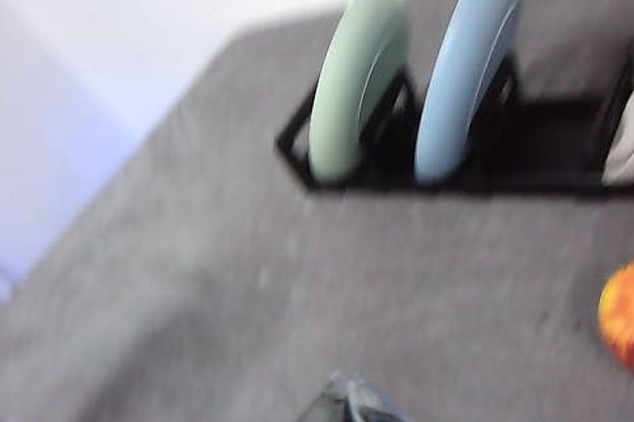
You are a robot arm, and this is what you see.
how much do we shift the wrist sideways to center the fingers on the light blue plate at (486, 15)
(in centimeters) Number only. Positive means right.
9

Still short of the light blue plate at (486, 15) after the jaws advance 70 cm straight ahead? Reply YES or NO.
NO

